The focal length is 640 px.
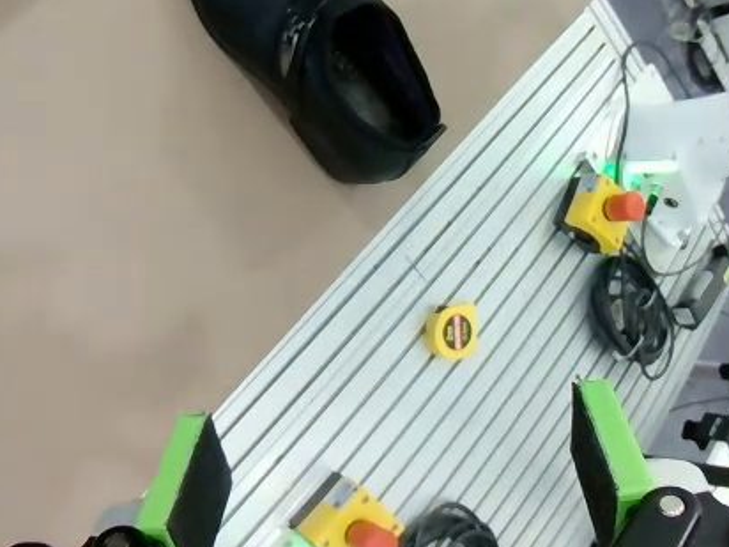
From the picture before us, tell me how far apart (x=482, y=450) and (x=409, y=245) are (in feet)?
0.869

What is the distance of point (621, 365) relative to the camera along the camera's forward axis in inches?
34.50

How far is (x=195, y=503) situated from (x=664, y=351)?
0.919m

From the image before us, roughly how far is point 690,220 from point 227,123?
27.40 inches

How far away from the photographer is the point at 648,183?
2.699 ft

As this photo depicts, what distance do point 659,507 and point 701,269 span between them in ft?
3.274

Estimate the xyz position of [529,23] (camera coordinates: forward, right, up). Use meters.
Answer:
(0.598, 0.165, 0.249)

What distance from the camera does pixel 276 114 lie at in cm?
46.6

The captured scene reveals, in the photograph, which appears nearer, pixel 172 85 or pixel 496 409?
pixel 172 85

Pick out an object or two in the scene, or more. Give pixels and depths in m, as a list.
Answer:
- tape measure (452,330): 0.699 m
- slatted metal rail (422,400): 0.701 m

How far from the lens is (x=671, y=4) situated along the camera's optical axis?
226.0 centimetres

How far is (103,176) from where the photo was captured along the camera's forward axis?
0.404 metres

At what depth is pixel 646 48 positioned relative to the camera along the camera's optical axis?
7.040 feet

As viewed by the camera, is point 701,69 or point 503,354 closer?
point 503,354

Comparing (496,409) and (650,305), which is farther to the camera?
(650,305)

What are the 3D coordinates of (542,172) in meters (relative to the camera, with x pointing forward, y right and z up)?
(0.791, 0.226, 0.127)

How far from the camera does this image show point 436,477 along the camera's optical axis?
2.335 ft

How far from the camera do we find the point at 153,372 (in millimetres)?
422
